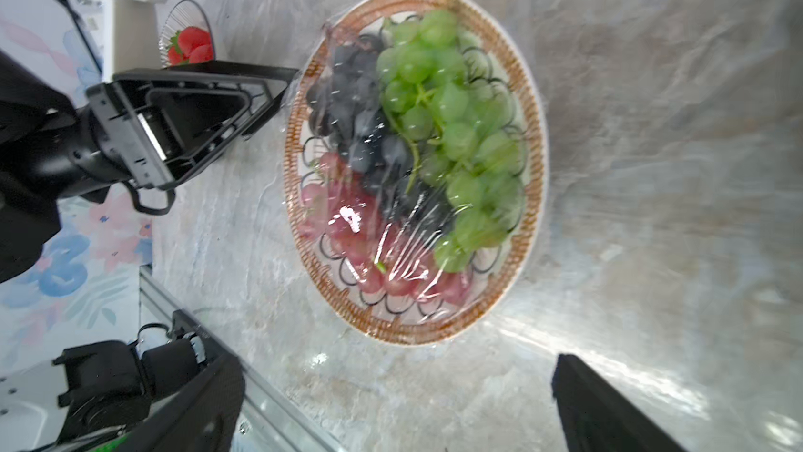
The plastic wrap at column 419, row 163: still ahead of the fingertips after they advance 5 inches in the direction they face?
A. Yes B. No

B.

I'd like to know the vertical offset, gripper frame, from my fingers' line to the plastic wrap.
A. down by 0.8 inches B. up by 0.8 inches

B.

